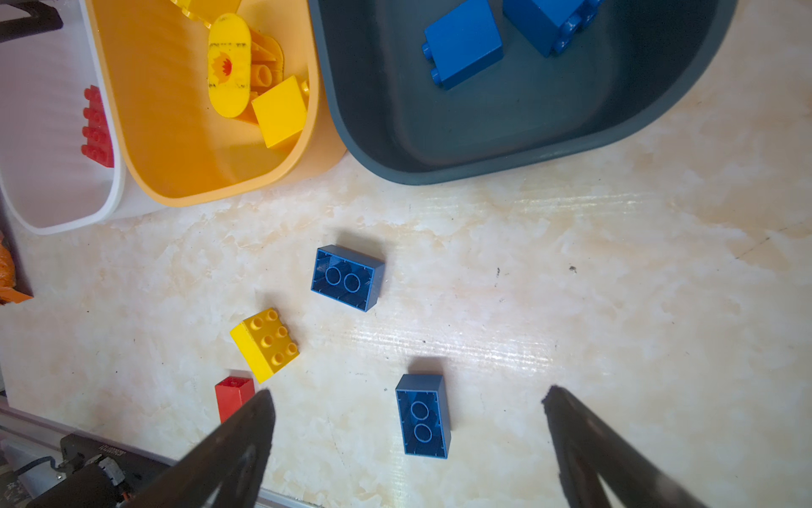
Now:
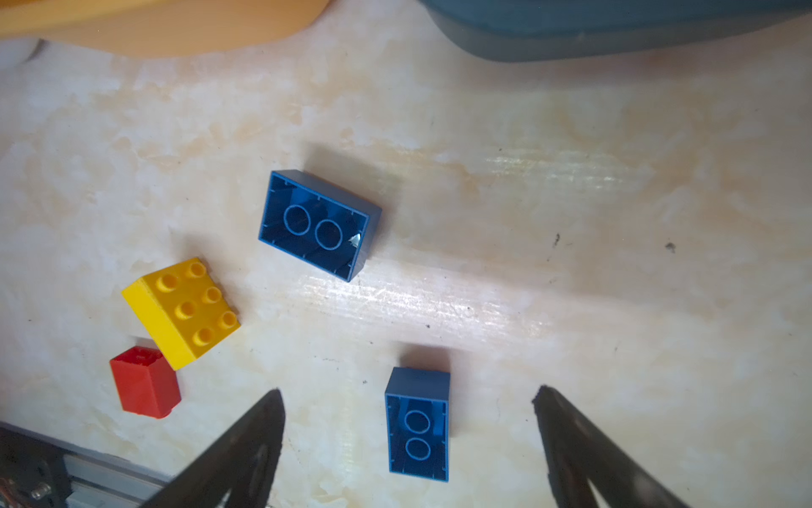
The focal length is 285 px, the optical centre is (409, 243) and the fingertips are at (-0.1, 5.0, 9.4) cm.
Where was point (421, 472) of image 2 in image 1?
[427, 452]
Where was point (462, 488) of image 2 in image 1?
[466, 476]
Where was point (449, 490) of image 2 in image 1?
[457, 479]
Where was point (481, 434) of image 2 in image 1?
[474, 426]
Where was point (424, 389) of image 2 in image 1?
[423, 385]
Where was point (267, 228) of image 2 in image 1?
[315, 283]
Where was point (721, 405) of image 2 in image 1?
[642, 383]
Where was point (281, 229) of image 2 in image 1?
[324, 282]
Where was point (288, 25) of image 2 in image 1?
[324, 168]
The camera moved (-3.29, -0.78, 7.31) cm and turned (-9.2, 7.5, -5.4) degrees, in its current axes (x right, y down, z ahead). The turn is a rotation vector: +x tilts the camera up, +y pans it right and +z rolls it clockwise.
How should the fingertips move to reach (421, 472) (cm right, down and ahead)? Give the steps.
In image 1: (427, 452)
Lens distortion: small
Without the rotation = (427, 452) rotated by (9.2, -7.5, 5.4) degrees = (374, 388)
Shift in y = 388 - 472 = -84 px
Pixels from centre = 388 - 243 = 145 px
Depth = (focal length × move down - pixels from centre × move ahead) / shift = (285 × (-0.78) - 145 × 7.31) / (-84) = (-222.3 - 1059.95) / (-84) = -1282.25 / (-84) = 15.3 cm
Right of the camera ≈ 0.6 cm
Down from the camera ≈ 11.6 cm
From the fingertips = (right, down, depth) - fingertips = (0.6, 11.6, 15.3) - (-0.1, 5.0, 9.4) = (0.7, 6.6, 5.9) cm
Is that point where the fingertips would close? no
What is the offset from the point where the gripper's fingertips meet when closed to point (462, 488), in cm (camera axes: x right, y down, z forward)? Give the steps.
In image 1: (466, 476)
Lens distortion: small
Without the rotation = (466, 476) rotated by (9.2, -7.5, 5.4) degrees = (407, 408)
Shift in y = 408 - 488 = -80 px
Pixels from centre = 408 - 243 = 165 px
Depth = (focal length × move down - pixels from centre × move ahead) / shift = (285 × (-0.78) - 165 × 7.31) / (-80) = (-222.3 - 1206.15) / (-80) = -1428.45 / (-80) = 17.9 cm
Right of the camera ≈ 3.3 cm
Down from the camera ≈ 14.5 cm
From the fingertips = (right, down, depth) - fingertips = (3.3, 14.5, 17.9) - (-0.1, 5.0, 9.4) = (3.4, 9.5, 8.5) cm
Is that point where the fingertips would close? no
